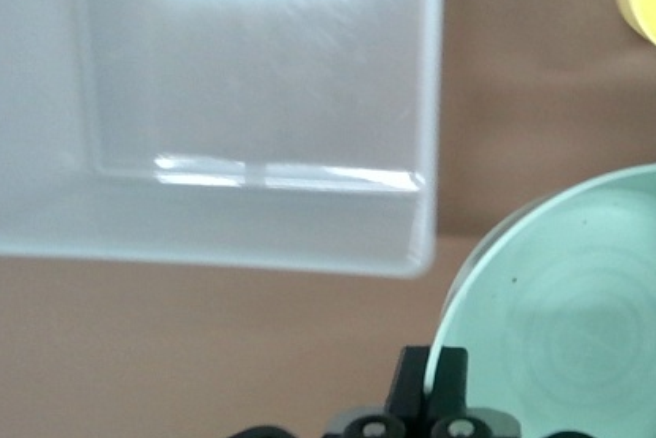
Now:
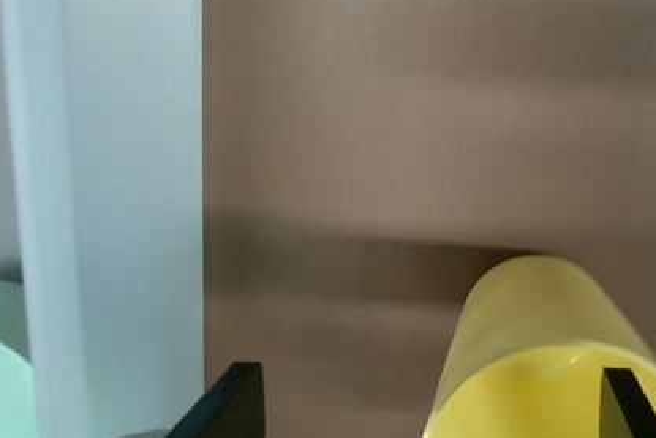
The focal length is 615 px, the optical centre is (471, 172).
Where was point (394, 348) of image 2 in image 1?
[563, 16]
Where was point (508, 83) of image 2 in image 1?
out of view
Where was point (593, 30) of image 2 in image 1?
out of view
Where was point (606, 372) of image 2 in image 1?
on the gripper
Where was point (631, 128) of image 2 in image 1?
out of view
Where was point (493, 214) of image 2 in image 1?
out of view
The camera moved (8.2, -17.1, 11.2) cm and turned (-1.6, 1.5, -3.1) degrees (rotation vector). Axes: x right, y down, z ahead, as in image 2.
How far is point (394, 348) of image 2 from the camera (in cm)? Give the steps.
In image 1: (563, 16)
Lens distortion: small
With the camera's turn undone = (563, 16) rotated by (1.6, -1.5, 3.1) degrees = (556, 3)
Disparity in y = 3 - 348 = -345 px
Pixels from centre = 3 - 172 = -169 px
Depth = (focal length × move down - pixels from centre × move ahead) / disparity = (615 × (-17.1) - (-169) × 11.2) / (-345) = (-10516.5 - (-1892.8)) / (-345) = -8623.7 / (-345) = 25.0 cm
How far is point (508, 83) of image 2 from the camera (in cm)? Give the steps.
In image 1: out of view, so can't triangulate
Depth ≈ 22.1 cm
